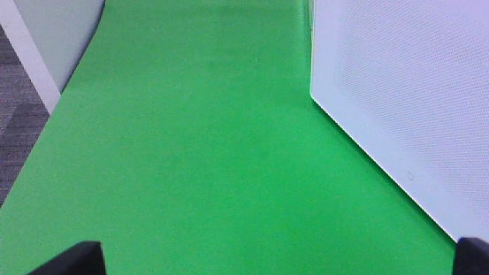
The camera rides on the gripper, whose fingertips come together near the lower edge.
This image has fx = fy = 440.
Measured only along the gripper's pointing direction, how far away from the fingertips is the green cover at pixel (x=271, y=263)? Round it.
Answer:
24 centimetres
